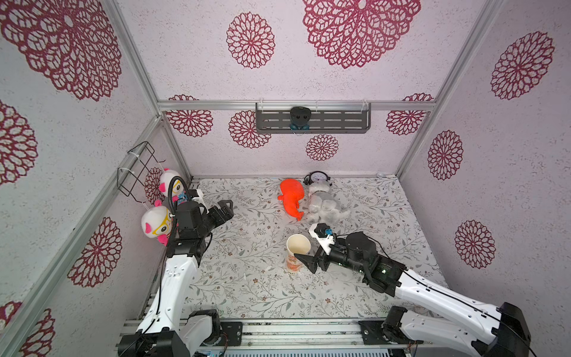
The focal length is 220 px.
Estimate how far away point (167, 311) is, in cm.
43.2
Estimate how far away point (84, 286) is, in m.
0.624
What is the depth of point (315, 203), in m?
0.971
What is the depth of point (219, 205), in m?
0.720
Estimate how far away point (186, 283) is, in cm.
50.3
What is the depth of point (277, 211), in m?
1.091
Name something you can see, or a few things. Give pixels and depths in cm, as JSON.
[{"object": "small alarm clock", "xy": [314, 176], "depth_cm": 121.6}, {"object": "black wire basket", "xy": [132, 177], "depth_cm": 76.9}]
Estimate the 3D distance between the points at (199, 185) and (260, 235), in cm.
47.0
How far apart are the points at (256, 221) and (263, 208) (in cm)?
8.1
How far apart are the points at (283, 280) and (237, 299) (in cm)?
18.7
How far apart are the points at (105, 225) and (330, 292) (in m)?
0.804
